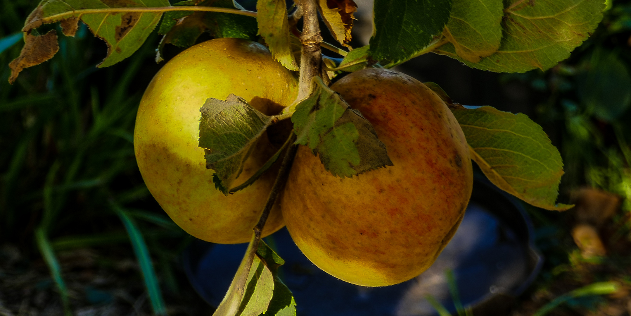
- depth at the fruit cluster (meters): 0.253
- 3D dist the apple located at (383, 197) to point (342, 145) (meters): 0.028
- the apple located at (383, 197) distance from viewpoint (meters): 0.246
- depth at the green leaf located at (514, 154) (meters): 0.283
